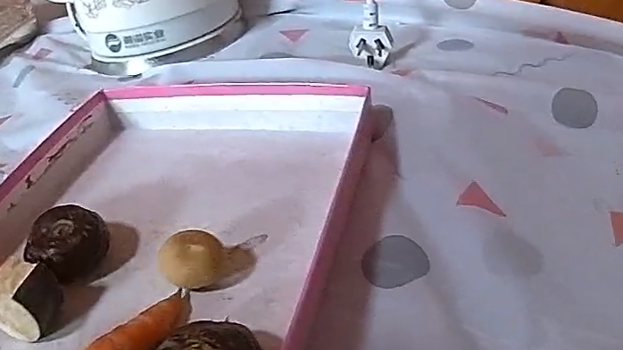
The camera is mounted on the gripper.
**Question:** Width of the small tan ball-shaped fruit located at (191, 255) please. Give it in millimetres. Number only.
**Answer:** 29

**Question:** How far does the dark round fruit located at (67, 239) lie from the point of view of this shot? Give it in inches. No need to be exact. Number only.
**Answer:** 9

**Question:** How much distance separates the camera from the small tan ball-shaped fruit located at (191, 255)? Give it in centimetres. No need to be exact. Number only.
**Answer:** 22

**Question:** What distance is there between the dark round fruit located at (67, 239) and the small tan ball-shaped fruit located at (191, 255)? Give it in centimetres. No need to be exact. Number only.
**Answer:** 6

